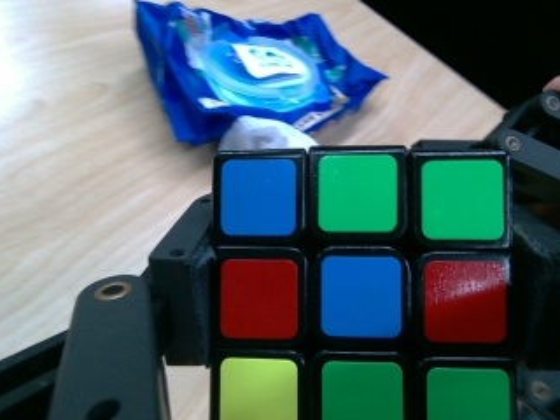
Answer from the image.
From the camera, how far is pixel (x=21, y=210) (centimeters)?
Approximately 21.1 centimeters.
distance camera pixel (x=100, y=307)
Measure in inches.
Approximately 2.7 inches.
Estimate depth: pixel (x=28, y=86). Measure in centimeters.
Approximately 26.0 centimeters.
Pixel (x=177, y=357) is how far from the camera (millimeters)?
Approximately 78 millimeters.
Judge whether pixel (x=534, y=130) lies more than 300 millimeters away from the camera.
No.
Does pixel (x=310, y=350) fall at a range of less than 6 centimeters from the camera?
No.
